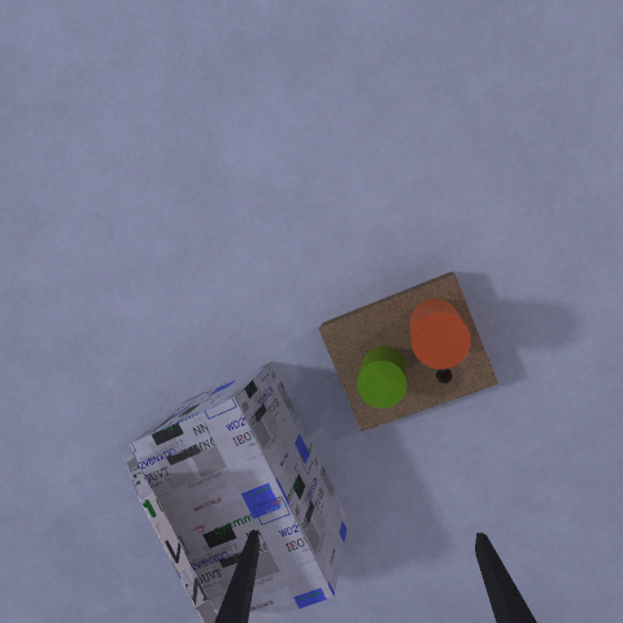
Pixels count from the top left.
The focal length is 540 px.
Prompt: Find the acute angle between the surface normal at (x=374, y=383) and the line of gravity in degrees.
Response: 0 deg

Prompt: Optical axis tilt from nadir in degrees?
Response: 13 deg

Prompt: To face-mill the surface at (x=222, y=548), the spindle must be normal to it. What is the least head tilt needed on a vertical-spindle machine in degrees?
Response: 0 deg

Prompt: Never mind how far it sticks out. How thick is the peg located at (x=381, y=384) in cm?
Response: 3.0 centimeters

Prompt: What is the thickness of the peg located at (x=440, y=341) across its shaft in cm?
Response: 3.2 centimeters

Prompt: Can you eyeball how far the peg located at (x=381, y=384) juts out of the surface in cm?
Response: 4.1 centimeters

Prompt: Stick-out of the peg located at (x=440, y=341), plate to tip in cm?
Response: 6.2 centimeters

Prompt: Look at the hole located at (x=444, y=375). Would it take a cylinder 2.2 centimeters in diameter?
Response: No

